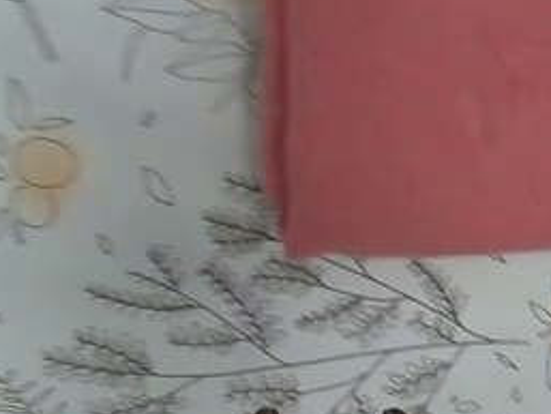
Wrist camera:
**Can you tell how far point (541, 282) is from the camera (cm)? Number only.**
21.3

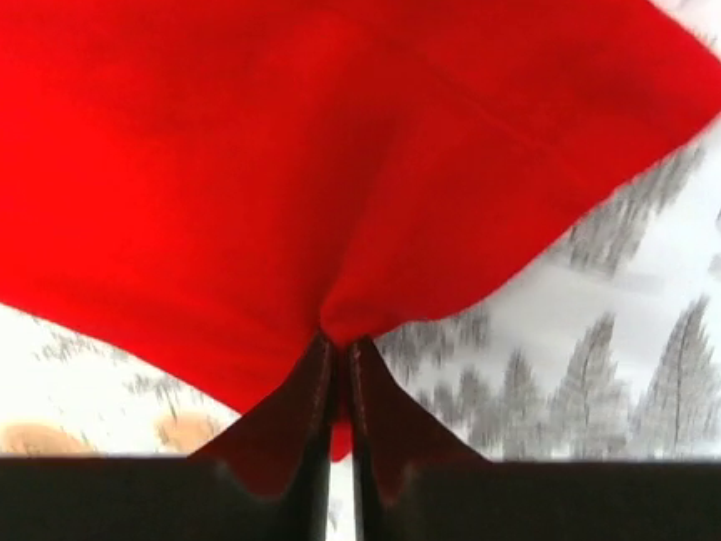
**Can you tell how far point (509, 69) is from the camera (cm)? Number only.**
10.7

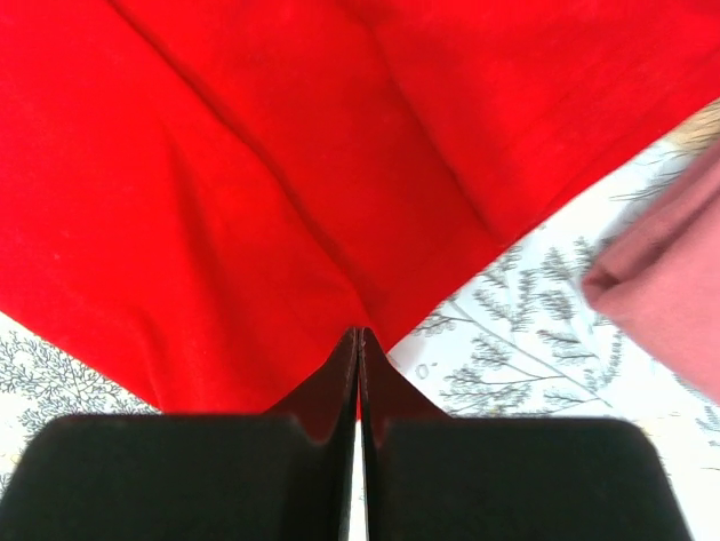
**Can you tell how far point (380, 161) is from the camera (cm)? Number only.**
14.5

